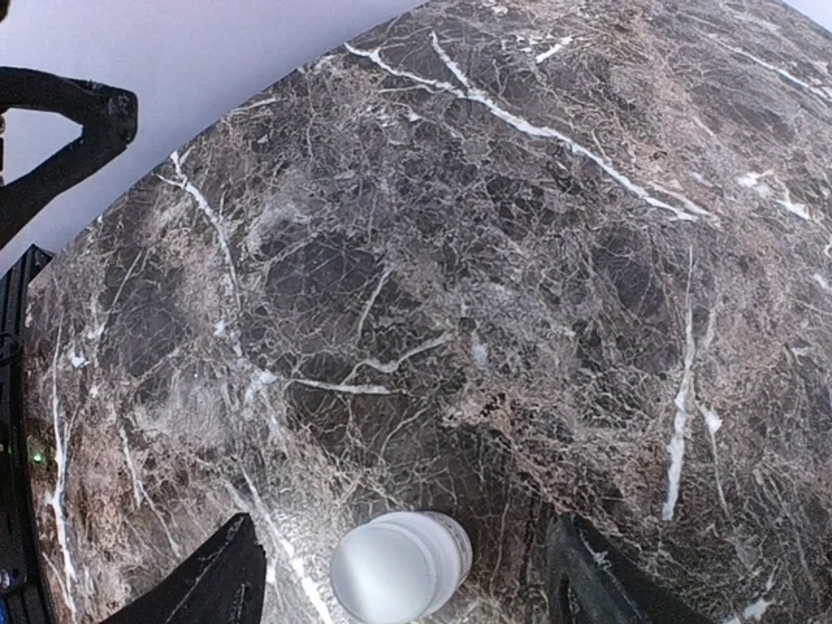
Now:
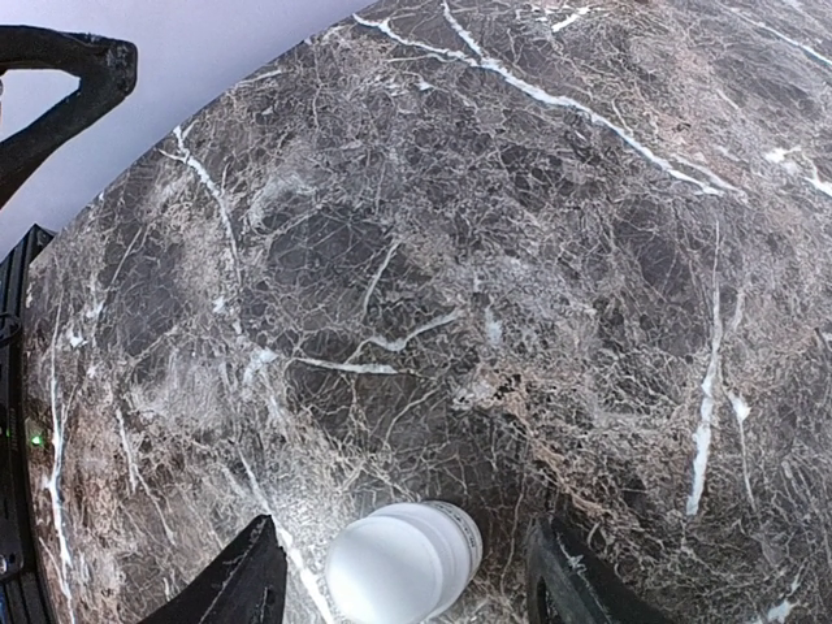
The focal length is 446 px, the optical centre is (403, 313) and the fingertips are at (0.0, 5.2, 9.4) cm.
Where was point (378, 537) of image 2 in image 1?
[375, 542]
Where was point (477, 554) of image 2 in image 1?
[467, 559]
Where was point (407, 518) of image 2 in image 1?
[403, 524]
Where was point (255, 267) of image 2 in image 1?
[254, 292]
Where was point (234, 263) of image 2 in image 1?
[233, 288]
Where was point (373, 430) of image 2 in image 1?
[369, 447]
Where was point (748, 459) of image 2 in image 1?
[720, 468]
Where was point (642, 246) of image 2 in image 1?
[619, 271]
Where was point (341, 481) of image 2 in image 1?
[339, 494]
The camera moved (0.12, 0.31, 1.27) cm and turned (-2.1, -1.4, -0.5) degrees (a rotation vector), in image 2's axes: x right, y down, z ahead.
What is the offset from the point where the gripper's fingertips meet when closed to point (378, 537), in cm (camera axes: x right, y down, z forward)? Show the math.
Same point in image 1: (375, 542)
Lens distortion: too large to triangulate
Estimated depth ≈ 9.1 cm
Right of the camera ≈ -0.6 cm
Down from the camera ≈ 5.0 cm
Offset = (right, down, depth) - fingertips = (-0.6, 5.0, 9.1) - (0.0, 5.2, 9.4) = (-0.6, -0.2, -0.3) cm
Is that point where the fingertips would close? yes
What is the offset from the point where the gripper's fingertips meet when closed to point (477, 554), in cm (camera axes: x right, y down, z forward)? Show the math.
Same point in image 1: (467, 559)
Lens distortion: too large to triangulate
Estimated depth ≈ 12.9 cm
Right of the camera ≈ 2.4 cm
Down from the camera ≈ 7.8 cm
Offset = (right, down, depth) - fingertips = (2.4, 7.8, 12.9) - (0.0, 5.2, 9.4) = (2.4, 2.6, 3.5) cm
Is that point where the fingertips would close? no
